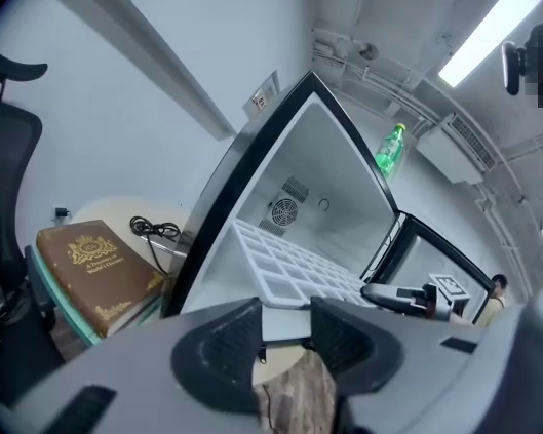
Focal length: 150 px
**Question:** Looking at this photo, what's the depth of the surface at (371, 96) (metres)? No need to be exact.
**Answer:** 1.75 m or so.

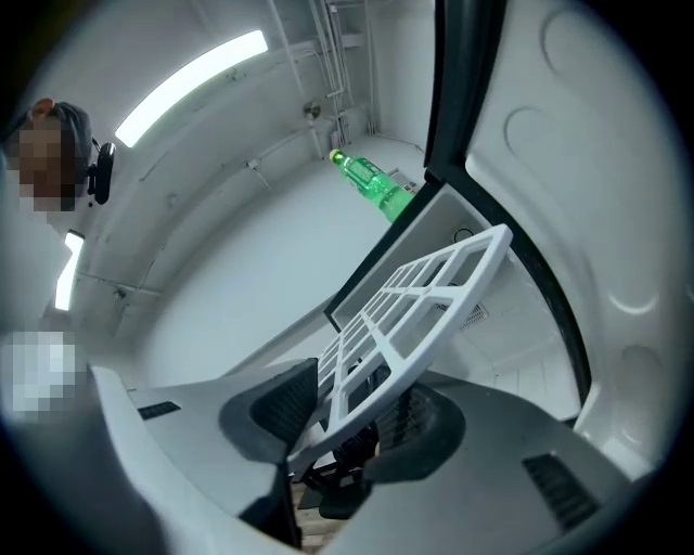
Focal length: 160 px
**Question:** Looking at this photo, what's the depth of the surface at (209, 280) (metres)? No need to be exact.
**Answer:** 1.60 m or so.

